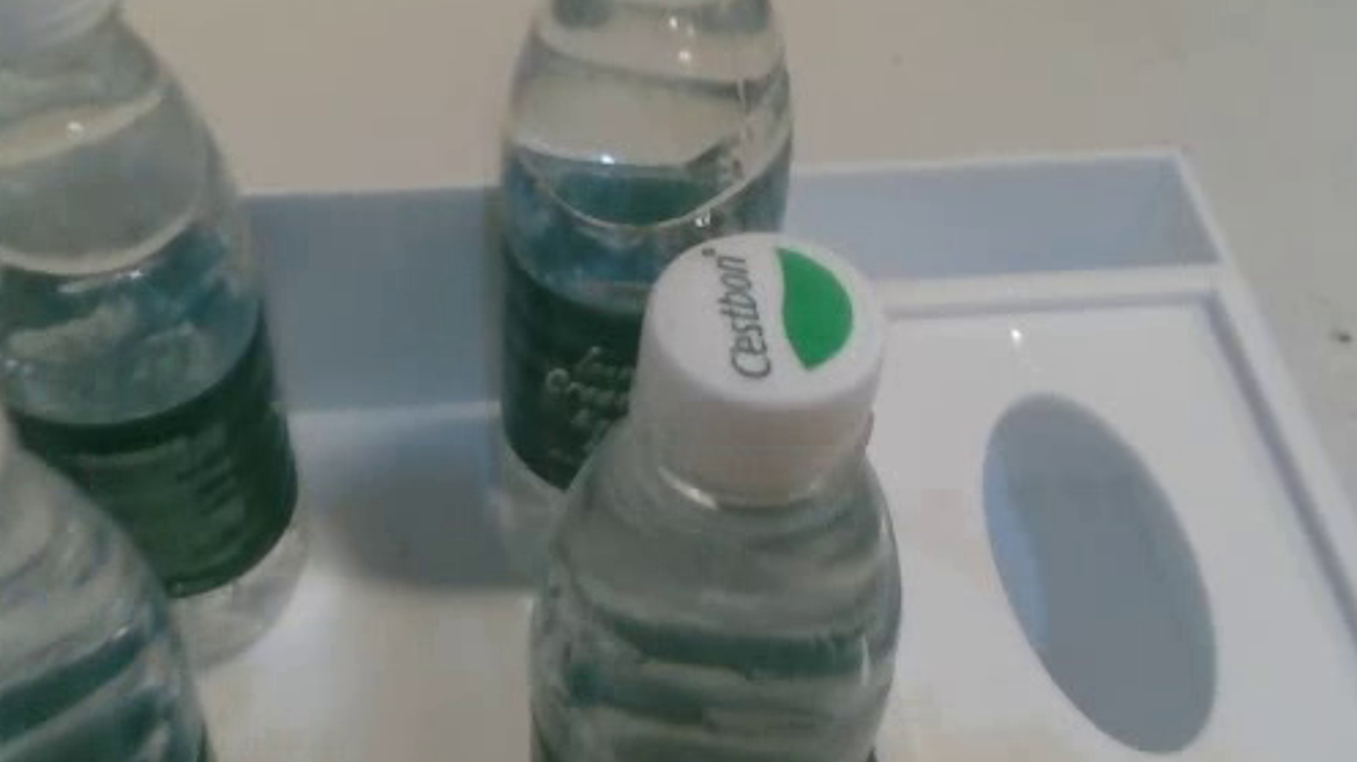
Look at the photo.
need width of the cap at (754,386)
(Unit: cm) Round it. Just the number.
3

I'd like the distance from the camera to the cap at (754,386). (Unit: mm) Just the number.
206

